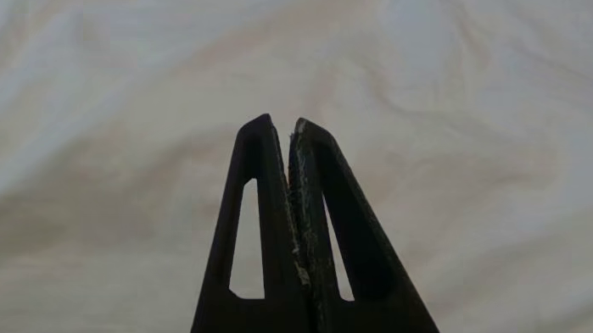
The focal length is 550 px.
[INFO] nearer of the spot at (423, 237) and the spot at (339, 36): The spot at (423, 237)
[INFO] distance camera to the spot at (545, 19): 36.3 cm
[INFO] depth reading for the spot at (439, 215): 28.1 cm
